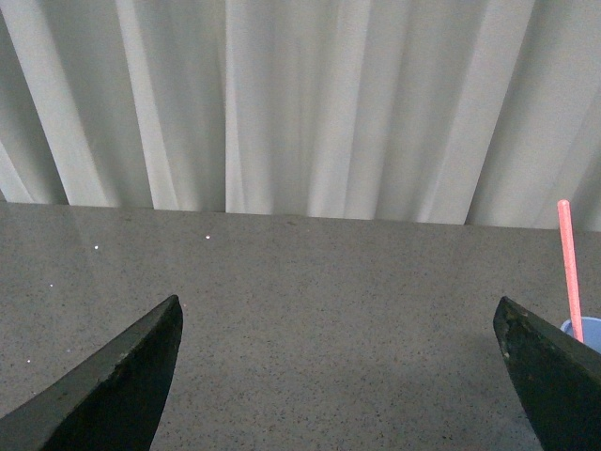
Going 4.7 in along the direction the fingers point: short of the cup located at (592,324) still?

yes

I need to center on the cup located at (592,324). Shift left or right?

right

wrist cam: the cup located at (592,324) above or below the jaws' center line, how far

down by 6.8 in

